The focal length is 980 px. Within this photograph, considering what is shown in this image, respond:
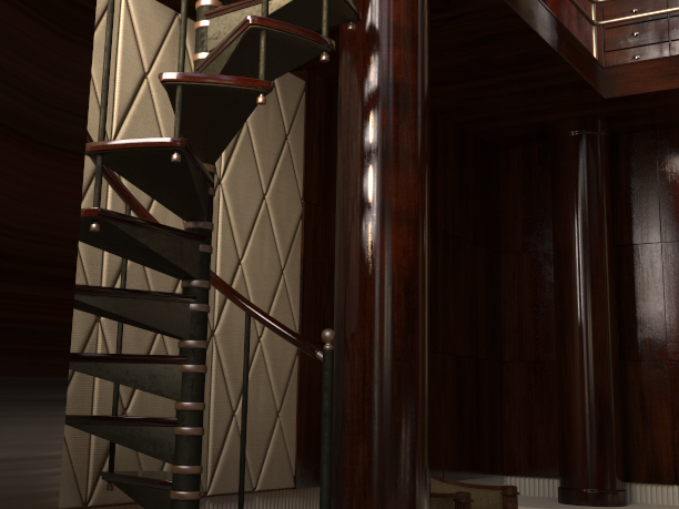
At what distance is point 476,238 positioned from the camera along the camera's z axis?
5.32 metres

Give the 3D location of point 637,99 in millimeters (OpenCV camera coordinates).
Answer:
(1441, -752, 4757)

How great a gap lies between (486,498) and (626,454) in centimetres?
141

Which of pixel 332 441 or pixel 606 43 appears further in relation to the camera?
pixel 606 43

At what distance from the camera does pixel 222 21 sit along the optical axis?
2818 millimetres

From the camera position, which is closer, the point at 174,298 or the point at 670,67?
the point at 174,298

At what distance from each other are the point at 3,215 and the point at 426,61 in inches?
83.7

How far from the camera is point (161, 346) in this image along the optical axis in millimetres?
3448

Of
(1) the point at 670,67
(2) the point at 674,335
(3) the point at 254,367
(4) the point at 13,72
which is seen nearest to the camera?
(4) the point at 13,72

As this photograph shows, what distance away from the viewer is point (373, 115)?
3143mm

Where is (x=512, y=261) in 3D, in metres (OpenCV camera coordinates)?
(0.97, 0.04, 5.57)

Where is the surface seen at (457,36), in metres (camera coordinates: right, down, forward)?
(0.48, -0.89, 3.99)

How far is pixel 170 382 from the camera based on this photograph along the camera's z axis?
8.85 feet

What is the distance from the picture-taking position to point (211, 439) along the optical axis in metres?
3.66

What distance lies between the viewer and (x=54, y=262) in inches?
56.4

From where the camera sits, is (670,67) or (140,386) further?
(670,67)

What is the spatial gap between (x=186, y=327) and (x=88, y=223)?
430mm

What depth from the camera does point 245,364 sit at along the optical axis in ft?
10.3

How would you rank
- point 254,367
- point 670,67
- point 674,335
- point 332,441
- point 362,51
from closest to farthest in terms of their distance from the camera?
point 332,441 < point 362,51 < point 254,367 < point 670,67 < point 674,335

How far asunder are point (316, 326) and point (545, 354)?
1.64 m

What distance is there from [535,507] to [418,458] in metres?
1.88

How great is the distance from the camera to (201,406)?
2.69 metres

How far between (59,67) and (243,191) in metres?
2.47
